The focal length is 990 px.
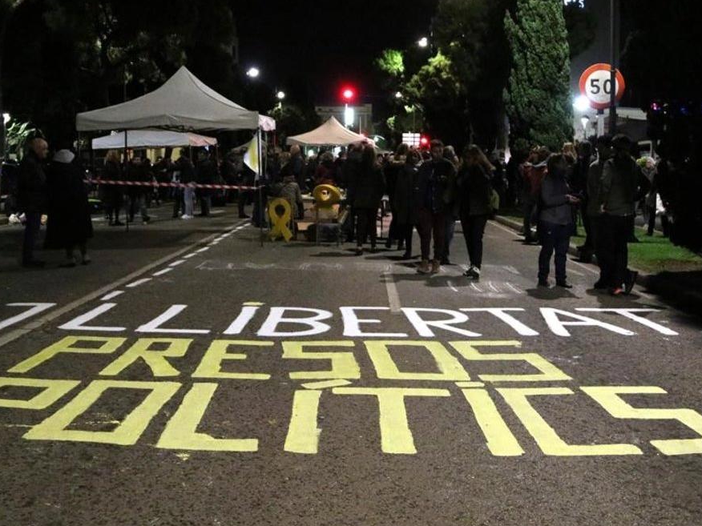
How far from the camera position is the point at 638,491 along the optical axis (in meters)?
4.78

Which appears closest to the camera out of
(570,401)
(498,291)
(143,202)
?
(570,401)

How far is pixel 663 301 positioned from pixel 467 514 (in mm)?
8019

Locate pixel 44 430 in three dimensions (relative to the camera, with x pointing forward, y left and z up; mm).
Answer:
(5795, 1804, -986)

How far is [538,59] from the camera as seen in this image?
31.7 meters

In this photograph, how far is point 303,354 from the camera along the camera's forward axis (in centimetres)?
811

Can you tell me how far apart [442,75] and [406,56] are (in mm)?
14422

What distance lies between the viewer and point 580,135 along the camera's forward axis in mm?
33729

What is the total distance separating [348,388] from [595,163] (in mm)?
6785

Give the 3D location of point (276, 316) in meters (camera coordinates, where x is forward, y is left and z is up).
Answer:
(10.15, 0.76, -0.55)

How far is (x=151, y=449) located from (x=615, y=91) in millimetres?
12611

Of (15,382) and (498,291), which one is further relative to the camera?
(498,291)

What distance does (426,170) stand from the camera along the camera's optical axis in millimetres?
13967

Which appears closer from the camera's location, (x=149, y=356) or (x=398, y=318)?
(x=149, y=356)

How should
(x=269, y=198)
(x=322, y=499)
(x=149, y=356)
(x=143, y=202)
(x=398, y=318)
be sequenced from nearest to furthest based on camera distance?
(x=322, y=499), (x=149, y=356), (x=398, y=318), (x=269, y=198), (x=143, y=202)

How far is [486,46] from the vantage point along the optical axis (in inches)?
1583

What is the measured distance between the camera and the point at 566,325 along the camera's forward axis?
977 cm

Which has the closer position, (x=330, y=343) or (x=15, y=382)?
(x=15, y=382)

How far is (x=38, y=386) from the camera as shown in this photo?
6945 mm

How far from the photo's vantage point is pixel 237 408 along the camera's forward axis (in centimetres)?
631

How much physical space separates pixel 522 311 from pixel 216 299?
11.4ft

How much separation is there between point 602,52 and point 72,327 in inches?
1854

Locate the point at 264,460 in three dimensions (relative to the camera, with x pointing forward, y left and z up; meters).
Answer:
(5.24, 0.46, -1.05)
